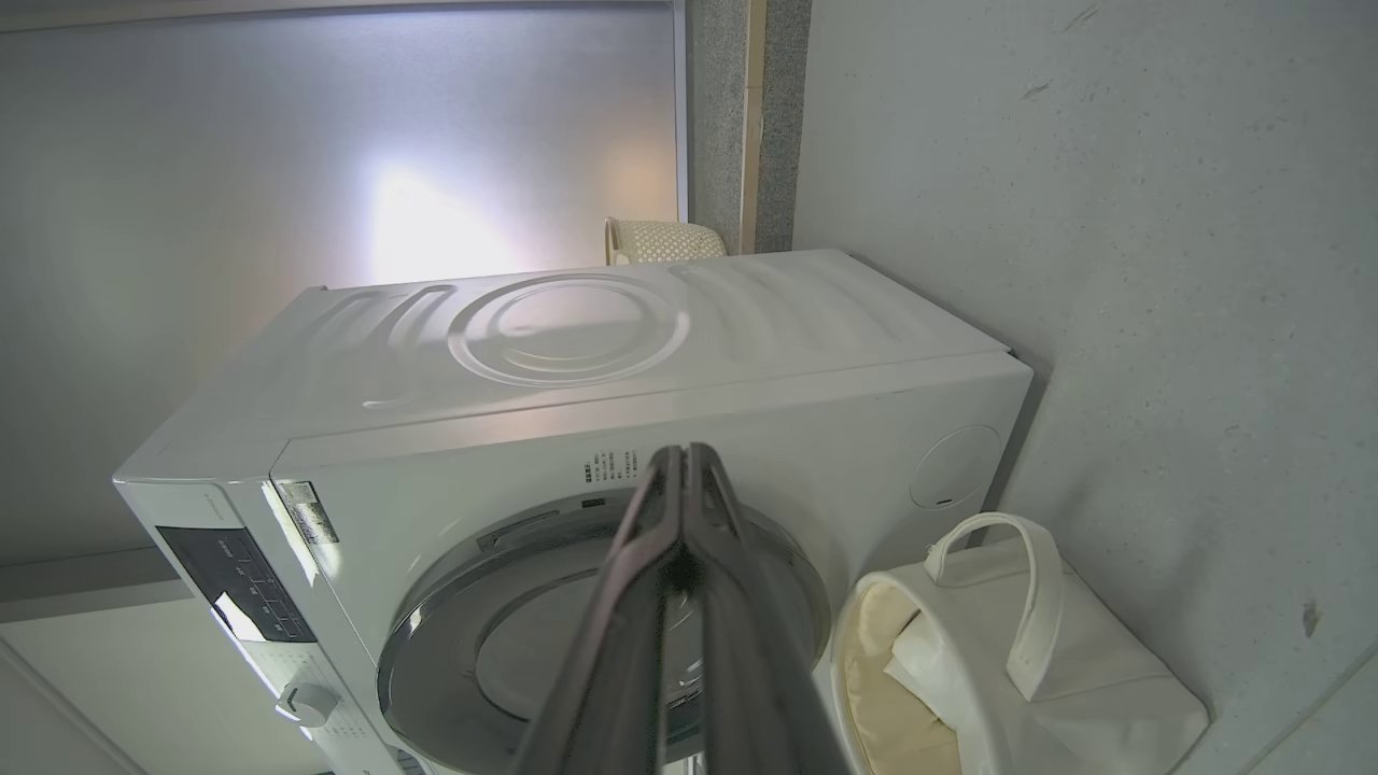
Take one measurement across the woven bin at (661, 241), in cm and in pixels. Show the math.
Real span ~ 26.7 cm
Opposite edges: (605, 241), (723, 241)
Span in the image = 723 - 605 = 118 px
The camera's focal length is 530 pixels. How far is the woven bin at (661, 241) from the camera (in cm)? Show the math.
Depth = focal length * real span / span in the image = 530 * 26.7 / 118 = 119.9 cm
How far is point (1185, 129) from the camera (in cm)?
40.6
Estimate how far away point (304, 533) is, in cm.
43.2
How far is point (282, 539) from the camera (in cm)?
43.2
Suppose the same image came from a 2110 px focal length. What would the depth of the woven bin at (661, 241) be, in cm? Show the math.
Depth = focal length * real span / span in the image = 2110 * 26.7 / 118 = 477.4 cm
